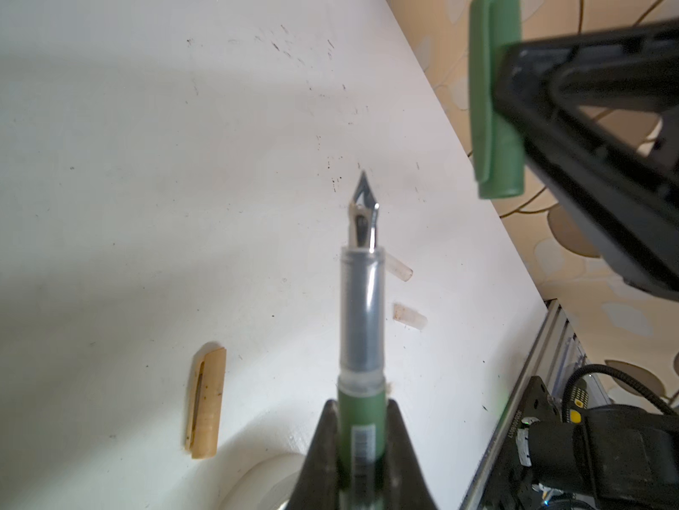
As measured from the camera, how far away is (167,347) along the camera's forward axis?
187 mm

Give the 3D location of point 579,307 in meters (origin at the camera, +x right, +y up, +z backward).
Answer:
(0.462, -0.095, -0.511)

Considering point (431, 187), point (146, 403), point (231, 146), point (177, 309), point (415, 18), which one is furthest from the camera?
point (415, 18)

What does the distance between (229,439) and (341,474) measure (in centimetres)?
14.9

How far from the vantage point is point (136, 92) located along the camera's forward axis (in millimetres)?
230

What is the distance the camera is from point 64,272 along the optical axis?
175 millimetres

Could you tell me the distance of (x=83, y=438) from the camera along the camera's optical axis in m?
0.157

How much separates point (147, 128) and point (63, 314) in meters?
0.132

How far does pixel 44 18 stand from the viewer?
0.215m

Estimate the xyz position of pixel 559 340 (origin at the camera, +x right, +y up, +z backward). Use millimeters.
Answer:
(394, -142, -477)

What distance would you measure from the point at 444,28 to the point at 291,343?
624mm

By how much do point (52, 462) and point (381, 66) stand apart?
1.699 feet

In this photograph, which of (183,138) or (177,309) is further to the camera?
(183,138)

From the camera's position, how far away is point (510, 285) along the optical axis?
445 mm

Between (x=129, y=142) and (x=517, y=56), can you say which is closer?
(x=517, y=56)

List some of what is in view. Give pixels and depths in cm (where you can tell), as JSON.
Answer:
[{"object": "dark green fountain pen", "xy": [360, 310]}, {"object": "tan cap", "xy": [205, 400], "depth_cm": 17.9}]

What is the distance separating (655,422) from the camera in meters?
0.230

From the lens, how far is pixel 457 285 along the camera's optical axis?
0.368 meters
